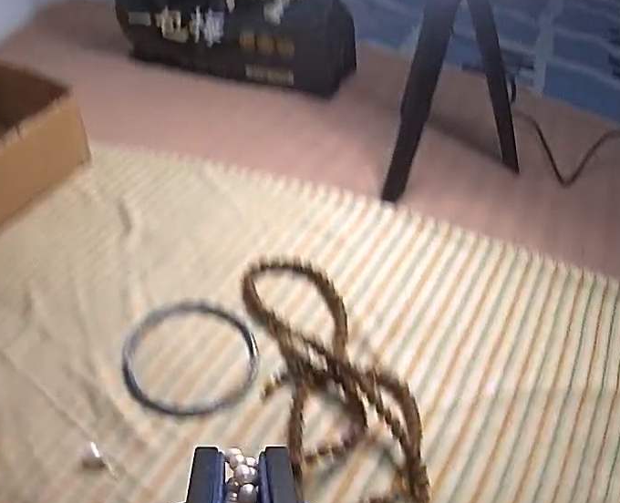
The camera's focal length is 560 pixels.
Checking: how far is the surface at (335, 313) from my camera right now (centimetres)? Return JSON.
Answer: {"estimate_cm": 30.5}
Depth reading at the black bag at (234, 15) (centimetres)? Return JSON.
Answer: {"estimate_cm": 47.4}
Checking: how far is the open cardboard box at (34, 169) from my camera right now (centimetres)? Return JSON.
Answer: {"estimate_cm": 35.5}
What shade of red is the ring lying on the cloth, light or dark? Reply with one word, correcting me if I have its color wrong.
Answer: Gray
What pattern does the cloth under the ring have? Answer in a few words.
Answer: Colored stripes
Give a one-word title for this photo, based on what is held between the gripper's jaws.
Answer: Beads
